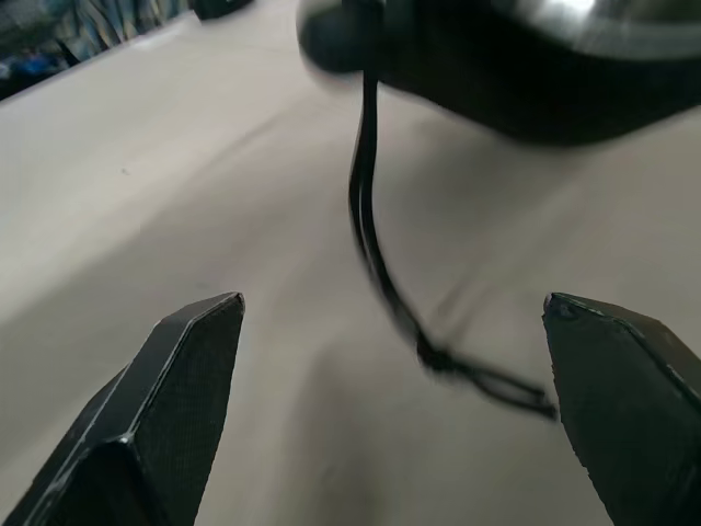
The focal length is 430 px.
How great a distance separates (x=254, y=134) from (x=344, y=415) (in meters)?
0.177

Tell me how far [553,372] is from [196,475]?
0.242 feet

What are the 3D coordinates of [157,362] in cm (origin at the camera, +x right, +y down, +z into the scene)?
(-2.9, 1.5, 6.6)

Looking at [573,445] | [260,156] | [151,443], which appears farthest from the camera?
[260,156]

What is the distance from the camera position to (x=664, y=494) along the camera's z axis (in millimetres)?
62

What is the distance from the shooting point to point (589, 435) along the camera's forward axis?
0.254 ft

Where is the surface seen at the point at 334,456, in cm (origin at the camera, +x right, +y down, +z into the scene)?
(-0.2, 4.6, 10.2)

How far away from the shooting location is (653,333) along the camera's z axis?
69 mm

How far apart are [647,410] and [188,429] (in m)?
0.071

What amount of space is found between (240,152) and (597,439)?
0.205 m

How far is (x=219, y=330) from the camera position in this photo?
87 millimetres

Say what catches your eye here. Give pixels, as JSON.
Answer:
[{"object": "dangling black cord", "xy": [372, 236]}]

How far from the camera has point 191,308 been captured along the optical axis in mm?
85

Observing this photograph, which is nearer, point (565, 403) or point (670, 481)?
point (670, 481)

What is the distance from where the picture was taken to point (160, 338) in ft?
0.236

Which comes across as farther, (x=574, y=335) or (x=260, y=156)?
(x=260, y=156)

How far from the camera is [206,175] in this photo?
0.226 meters

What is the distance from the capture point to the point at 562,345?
0.089 m
